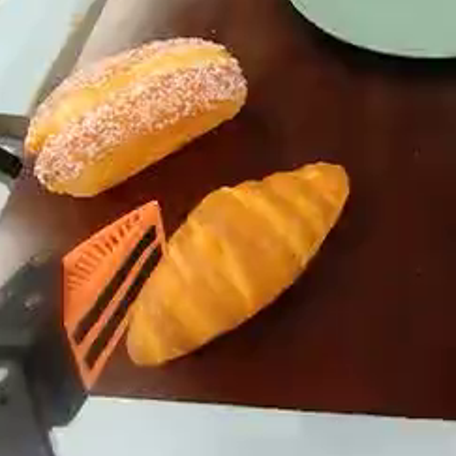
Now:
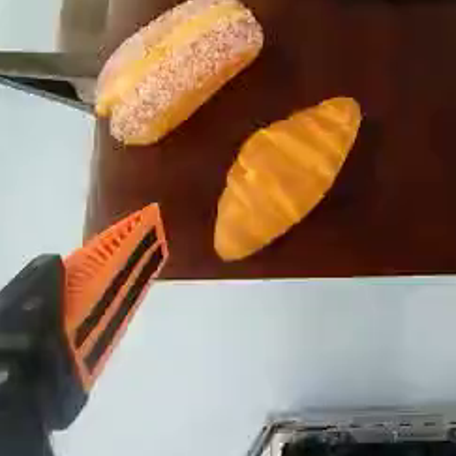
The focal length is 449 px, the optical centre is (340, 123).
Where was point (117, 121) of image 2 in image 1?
[46, 155]
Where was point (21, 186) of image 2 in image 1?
out of view
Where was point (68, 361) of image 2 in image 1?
on the gripper
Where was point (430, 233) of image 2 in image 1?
[429, 355]
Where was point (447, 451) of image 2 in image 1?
out of view
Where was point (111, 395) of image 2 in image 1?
out of view
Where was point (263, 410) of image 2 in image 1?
out of view
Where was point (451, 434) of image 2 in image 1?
out of view
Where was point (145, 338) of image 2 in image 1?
out of view
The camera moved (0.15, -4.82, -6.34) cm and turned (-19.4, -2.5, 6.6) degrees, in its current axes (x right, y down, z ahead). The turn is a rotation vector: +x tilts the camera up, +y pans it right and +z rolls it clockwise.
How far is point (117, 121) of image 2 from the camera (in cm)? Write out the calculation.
In image 1: (46, 155)
Lens distortion: small
Corrected for the turn = (46, 155) rotated by (19.4, 2.5, -6.6) degrees = (64, 35)
Shift in y = 35 − 121 = -86 px
Pixels from centre = 35 − 123 = -88 px
Depth = (focal length × move down − pixels from centre × move ahead) ÷ shift = (449 × (-4.82) − (-88) × (-6.34)) ÷ (-86) = (-2164.18 − 557.92) ÷ (-86) = -2722.1 ÷ (-86) = 31.7 cm
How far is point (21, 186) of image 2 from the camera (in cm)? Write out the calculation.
In image 1: out of view, so can't triangulate
Depth by eye ≈ 114.4 cm
